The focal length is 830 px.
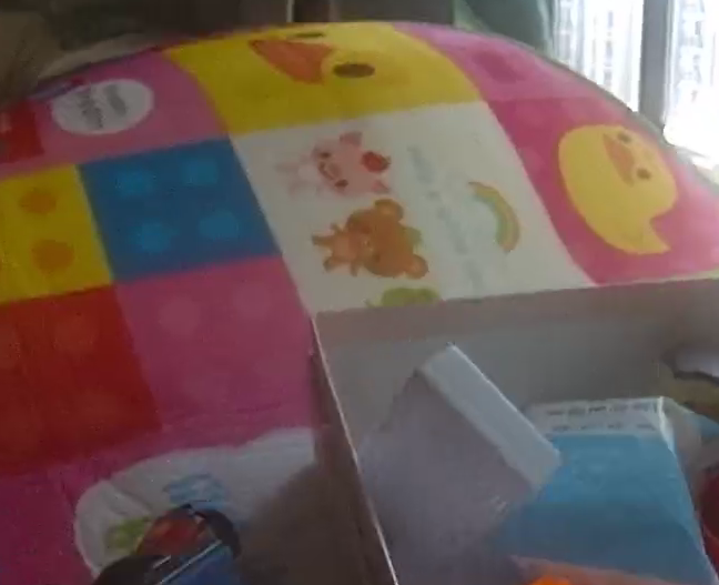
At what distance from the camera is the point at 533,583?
211mm

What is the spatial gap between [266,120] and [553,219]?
8.14 inches

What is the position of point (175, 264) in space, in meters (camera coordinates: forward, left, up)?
(0.449, 0.101, 0.016)

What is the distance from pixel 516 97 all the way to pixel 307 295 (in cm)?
26.2

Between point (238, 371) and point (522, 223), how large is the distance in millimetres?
232

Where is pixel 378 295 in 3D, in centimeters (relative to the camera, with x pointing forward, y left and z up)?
(48.1, -1.1, -0.2)

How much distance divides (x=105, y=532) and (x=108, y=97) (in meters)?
0.33

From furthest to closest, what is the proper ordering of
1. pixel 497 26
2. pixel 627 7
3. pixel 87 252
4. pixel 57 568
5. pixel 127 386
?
pixel 627 7 → pixel 497 26 → pixel 87 252 → pixel 127 386 → pixel 57 568

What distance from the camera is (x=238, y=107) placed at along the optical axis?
21.29 inches

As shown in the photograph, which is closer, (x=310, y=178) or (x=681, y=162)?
(x=310, y=178)

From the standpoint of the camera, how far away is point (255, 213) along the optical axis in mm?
487

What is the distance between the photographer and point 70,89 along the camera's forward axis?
55.8 centimetres

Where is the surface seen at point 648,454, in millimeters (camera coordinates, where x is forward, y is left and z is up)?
(254, -93, -52)

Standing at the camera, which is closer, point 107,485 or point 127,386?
point 107,485

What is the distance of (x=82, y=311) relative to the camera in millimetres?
412

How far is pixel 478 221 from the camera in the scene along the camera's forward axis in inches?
21.14

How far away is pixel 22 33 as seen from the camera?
3.396 feet

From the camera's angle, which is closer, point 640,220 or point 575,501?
point 575,501

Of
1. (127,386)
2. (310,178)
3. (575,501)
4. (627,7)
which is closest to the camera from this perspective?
(575,501)

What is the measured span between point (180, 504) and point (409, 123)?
33.3cm

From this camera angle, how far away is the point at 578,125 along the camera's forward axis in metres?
0.62

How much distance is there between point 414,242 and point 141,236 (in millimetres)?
166

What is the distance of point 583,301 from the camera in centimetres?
34.4
